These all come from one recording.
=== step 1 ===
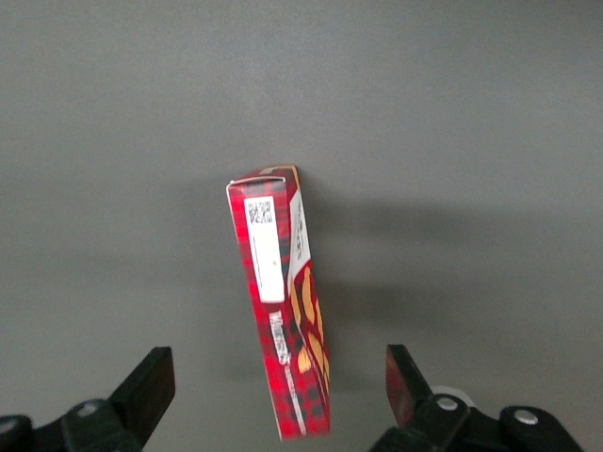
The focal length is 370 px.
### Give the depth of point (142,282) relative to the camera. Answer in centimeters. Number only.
37.1

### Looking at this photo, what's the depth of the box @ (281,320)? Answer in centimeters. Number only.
26.6

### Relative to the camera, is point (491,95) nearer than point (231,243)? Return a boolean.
true

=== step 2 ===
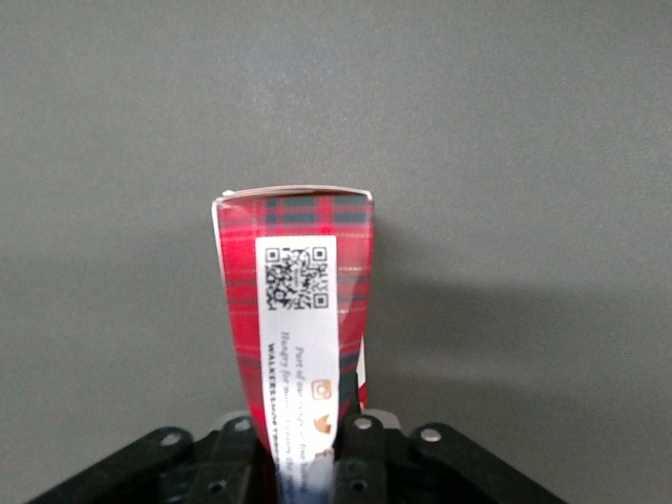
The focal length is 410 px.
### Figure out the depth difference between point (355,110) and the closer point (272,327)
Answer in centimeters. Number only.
8.9

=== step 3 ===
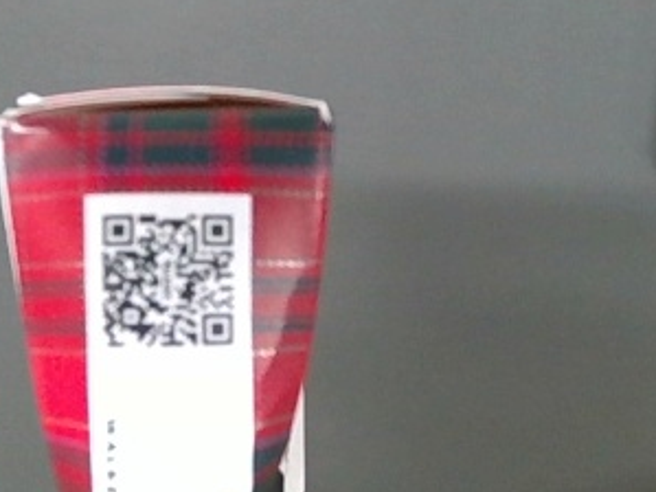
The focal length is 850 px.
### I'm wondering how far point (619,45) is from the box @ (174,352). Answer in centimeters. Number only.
49.9

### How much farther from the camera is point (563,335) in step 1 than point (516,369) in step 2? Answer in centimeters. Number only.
15.9

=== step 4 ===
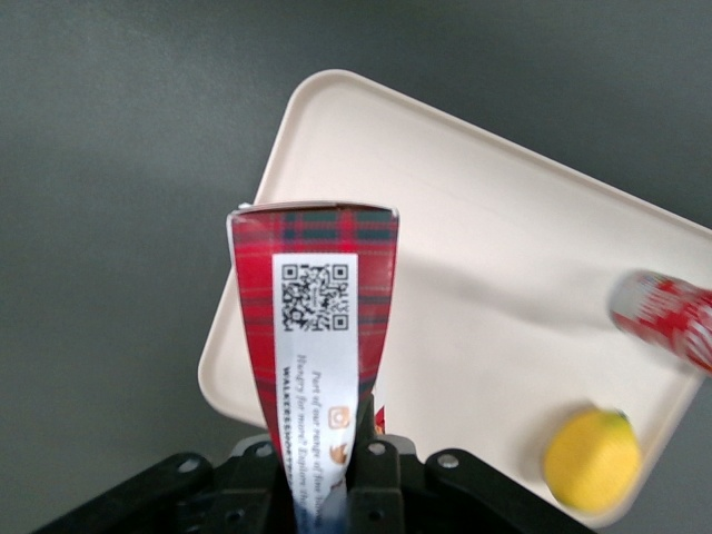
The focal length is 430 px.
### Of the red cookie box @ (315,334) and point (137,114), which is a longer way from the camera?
point (137,114)

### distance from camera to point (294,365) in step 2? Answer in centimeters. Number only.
10.2

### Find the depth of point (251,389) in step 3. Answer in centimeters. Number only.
9.8

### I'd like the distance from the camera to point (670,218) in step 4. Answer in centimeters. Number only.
32.9

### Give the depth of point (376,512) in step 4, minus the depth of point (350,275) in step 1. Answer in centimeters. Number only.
-27.0

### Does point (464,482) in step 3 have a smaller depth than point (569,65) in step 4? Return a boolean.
false

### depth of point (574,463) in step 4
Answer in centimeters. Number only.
33.3

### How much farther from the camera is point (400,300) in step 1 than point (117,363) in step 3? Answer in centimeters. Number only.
26.3

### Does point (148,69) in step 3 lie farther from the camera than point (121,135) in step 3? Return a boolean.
true

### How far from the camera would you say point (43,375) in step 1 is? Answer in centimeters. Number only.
40.9

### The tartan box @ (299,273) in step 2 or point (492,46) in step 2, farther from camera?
point (492,46) in step 2

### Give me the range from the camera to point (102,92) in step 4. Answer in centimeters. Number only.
28.8

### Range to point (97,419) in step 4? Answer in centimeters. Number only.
33.2

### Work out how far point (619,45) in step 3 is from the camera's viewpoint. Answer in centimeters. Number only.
53.5

